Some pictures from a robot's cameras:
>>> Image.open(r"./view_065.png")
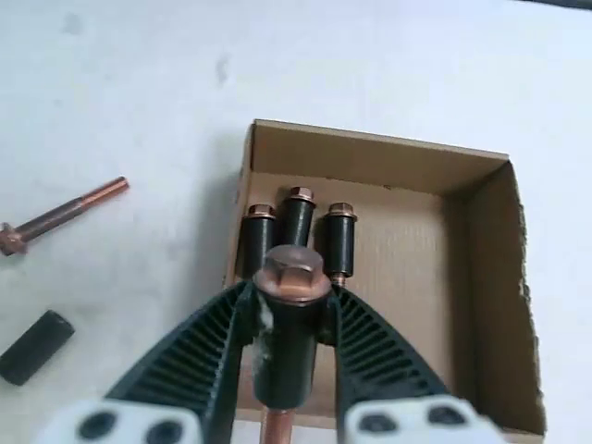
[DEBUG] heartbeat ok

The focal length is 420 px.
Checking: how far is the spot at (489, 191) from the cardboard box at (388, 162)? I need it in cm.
6 centimeters
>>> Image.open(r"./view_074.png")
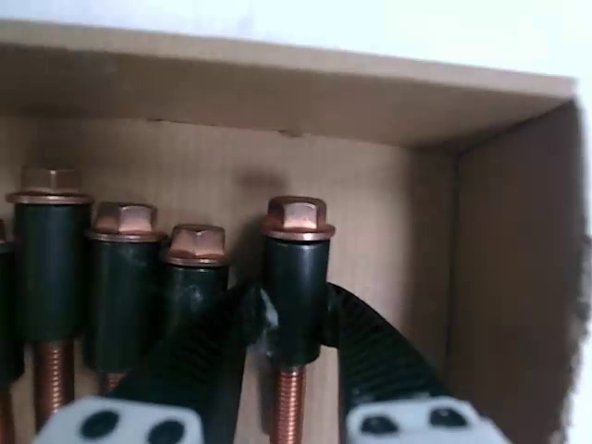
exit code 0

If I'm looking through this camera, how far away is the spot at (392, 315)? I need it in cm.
13 centimeters
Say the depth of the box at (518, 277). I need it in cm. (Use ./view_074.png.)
10 centimeters
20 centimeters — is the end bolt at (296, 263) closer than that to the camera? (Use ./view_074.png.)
Yes
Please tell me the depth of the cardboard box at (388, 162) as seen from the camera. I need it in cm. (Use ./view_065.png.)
25 centimeters
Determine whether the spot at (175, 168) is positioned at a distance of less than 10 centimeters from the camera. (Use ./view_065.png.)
No
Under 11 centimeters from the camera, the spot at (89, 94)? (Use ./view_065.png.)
No
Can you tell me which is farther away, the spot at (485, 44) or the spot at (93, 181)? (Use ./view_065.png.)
The spot at (485, 44)
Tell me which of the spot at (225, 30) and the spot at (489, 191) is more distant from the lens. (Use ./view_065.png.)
The spot at (225, 30)
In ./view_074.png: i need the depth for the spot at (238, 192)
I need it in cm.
12 centimeters
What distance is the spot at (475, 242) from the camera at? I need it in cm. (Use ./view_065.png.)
26 centimeters
